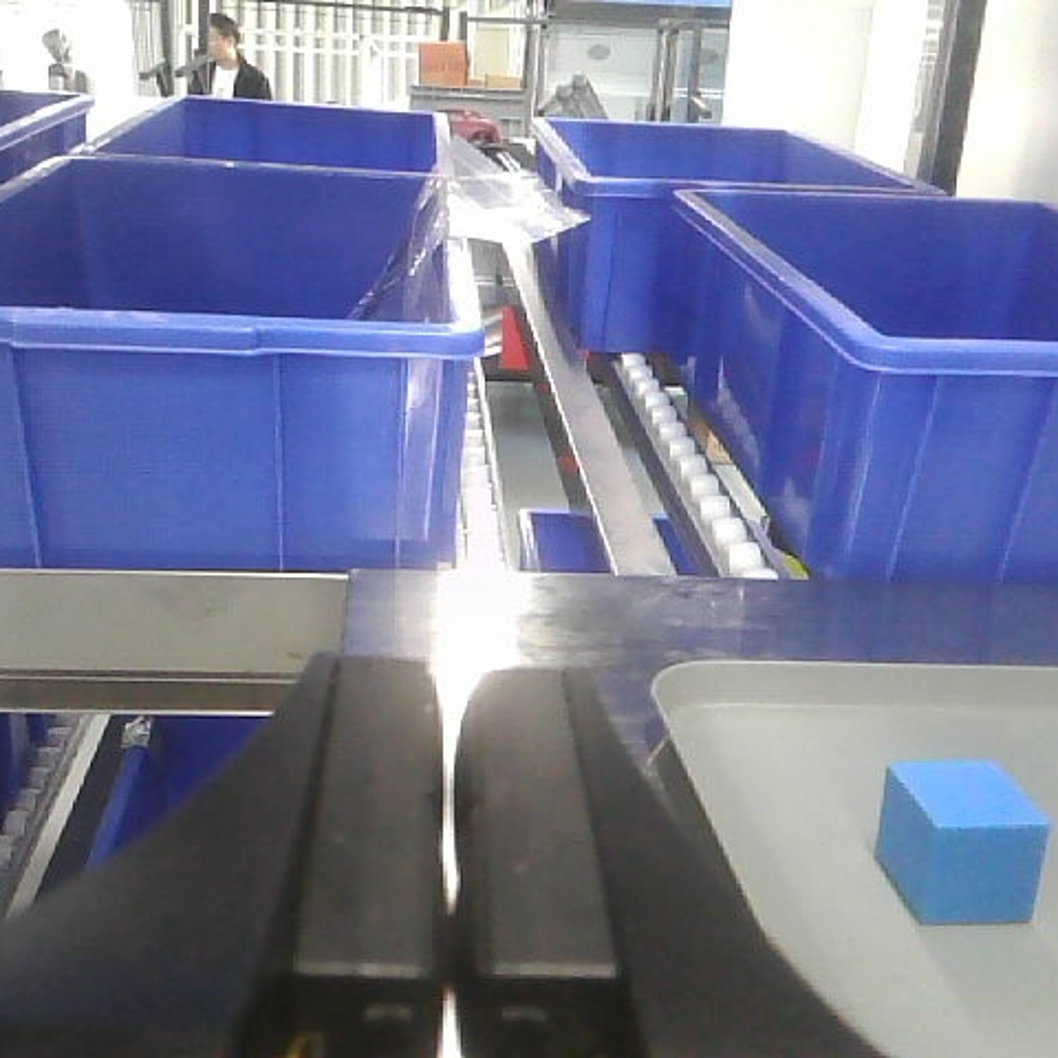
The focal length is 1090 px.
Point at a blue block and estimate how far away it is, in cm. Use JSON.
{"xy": [962, 843], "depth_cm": 32.1}
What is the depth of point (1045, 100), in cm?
120.2
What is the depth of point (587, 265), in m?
1.012
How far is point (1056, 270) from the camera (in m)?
0.934
